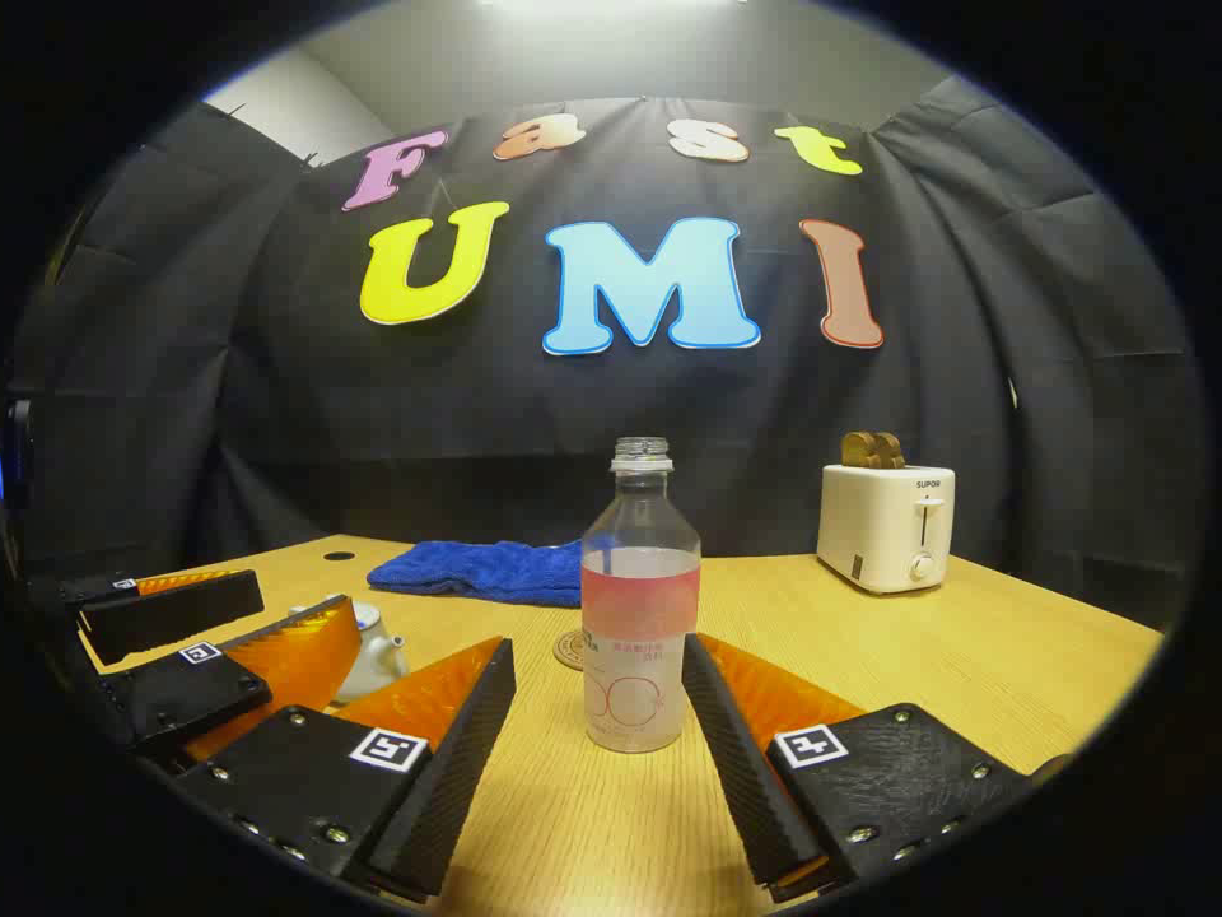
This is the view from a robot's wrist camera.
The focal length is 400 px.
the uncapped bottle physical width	2.0 inches
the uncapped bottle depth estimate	6.3 inches
